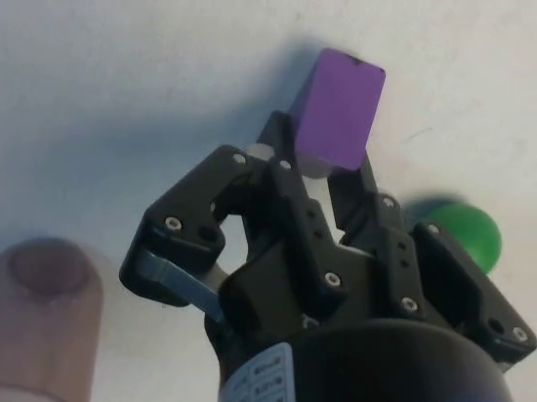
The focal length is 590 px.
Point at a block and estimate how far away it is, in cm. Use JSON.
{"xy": [338, 114], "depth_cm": 23.6}
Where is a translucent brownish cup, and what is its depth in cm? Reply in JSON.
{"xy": [24, 351], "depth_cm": 26.0}
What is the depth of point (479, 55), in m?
0.252
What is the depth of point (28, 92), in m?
0.260
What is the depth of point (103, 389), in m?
0.425
